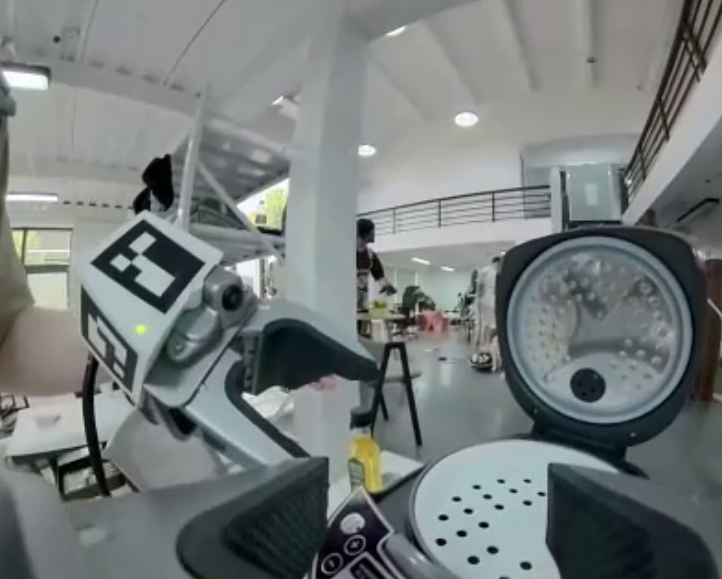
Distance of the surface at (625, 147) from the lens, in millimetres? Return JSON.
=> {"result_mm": 3621}
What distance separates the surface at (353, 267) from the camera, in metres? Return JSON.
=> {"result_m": 1.322}
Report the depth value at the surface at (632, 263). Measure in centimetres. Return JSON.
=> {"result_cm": 20.2}
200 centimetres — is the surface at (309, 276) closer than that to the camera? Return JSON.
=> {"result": true}
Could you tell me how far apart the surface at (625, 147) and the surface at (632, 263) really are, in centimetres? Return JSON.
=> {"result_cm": 649.0}
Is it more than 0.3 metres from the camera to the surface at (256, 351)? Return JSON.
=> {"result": false}
